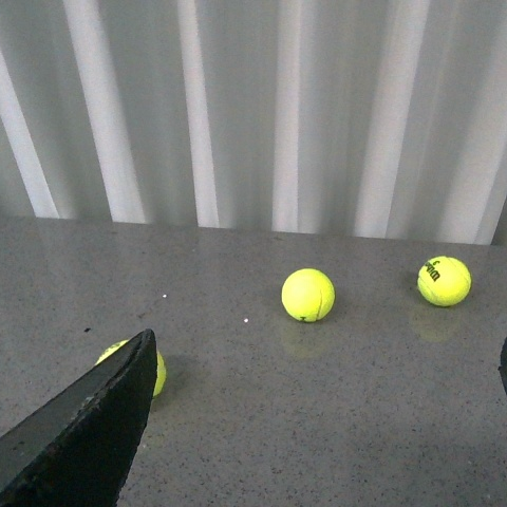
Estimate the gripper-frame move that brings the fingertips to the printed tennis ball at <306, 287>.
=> right by 1.6 cm, down by 21.8 cm, forward by 35.2 cm
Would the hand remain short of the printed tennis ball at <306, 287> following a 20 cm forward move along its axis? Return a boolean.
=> true
